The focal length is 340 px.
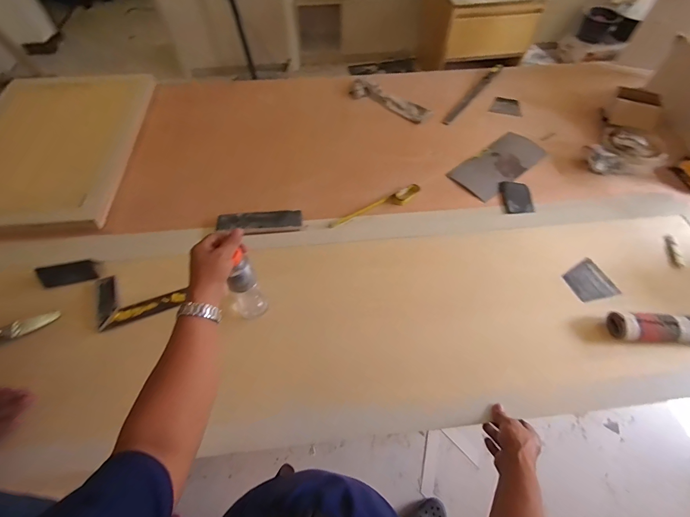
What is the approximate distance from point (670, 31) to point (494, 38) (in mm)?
645

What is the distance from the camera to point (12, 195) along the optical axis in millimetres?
1010

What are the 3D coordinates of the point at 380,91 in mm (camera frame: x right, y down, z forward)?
(128, -603, 1211)

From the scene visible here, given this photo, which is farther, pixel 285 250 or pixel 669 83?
pixel 669 83

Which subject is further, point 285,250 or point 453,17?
point 453,17

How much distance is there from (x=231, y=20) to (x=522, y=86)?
1.904m

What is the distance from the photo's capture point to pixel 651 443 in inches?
50.72

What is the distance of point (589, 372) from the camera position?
0.656m

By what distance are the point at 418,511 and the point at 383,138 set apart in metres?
1.264

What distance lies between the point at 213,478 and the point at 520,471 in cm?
117.5

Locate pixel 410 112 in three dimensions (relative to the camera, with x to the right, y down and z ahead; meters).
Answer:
(0.226, -0.503, 1.155)

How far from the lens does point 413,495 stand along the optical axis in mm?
1231

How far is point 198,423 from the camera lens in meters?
0.433

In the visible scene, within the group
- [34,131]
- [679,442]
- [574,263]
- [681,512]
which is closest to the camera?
[574,263]

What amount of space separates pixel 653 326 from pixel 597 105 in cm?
80.3

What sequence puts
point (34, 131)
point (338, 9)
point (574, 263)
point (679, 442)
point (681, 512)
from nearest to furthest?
point (574, 263), point (34, 131), point (681, 512), point (679, 442), point (338, 9)

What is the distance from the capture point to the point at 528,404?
0.626m

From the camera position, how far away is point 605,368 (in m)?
0.659

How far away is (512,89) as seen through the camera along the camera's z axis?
3.921ft

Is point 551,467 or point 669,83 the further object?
point 551,467

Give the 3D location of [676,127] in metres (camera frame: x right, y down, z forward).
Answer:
(1.087, -0.430, 1.102)

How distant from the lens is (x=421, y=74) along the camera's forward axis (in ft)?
4.154

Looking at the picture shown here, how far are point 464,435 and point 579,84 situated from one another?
52.27 inches
